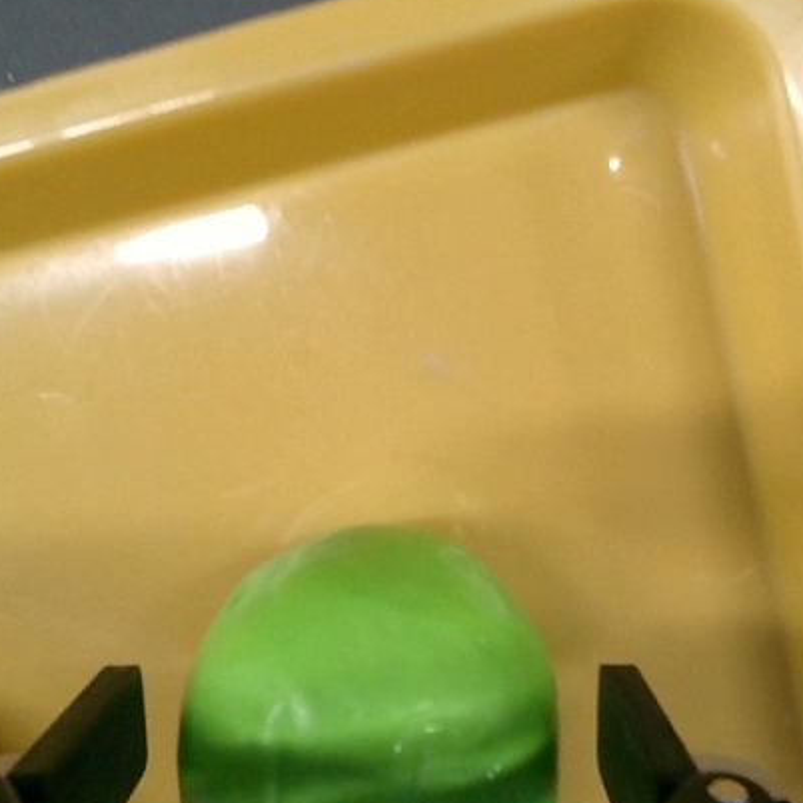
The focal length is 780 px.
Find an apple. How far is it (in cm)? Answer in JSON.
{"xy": [368, 708], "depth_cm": 12.8}
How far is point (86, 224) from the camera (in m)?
0.181
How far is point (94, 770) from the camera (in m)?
0.128
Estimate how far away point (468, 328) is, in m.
0.183
